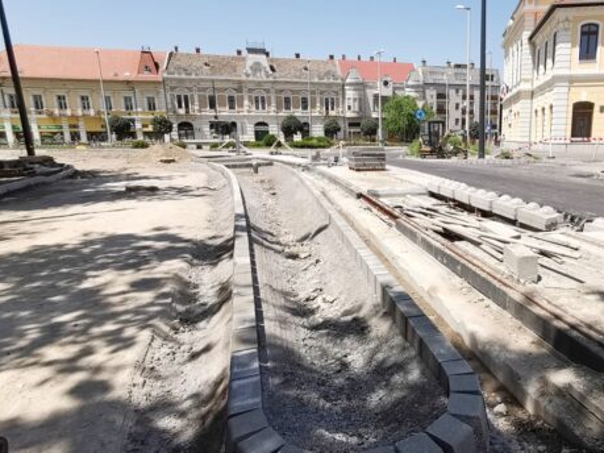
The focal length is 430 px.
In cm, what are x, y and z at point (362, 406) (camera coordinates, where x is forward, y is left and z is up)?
(324, -47, -137)

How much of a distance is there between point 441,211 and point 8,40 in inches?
814

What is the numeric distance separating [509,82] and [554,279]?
1719 inches

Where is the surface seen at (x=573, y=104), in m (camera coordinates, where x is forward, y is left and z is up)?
(26.12, -17.33, 7.79)

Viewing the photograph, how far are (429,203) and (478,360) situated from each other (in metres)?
5.72

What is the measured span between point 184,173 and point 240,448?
1884 cm

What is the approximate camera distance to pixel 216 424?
114 inches

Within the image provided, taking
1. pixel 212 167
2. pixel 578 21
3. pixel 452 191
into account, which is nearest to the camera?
pixel 452 191

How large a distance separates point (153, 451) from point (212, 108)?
62.1 metres

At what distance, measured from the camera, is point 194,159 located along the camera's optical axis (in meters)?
25.6

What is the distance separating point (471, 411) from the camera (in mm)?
2304

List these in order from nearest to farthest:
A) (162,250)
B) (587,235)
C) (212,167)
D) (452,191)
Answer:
(587,235) < (162,250) < (452,191) < (212,167)

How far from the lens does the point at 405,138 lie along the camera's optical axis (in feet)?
210

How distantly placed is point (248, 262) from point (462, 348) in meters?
2.89

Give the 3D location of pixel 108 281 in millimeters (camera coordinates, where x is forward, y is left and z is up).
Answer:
(5540, 2389, -678)

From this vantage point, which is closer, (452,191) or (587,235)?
(587,235)

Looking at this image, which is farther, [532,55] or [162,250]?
[532,55]

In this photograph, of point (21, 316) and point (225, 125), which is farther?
point (225, 125)

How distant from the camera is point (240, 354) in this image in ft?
10.5

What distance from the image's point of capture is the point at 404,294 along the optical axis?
409cm

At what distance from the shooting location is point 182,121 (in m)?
60.3

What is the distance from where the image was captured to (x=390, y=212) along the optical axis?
7932 millimetres

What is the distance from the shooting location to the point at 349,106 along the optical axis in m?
65.9
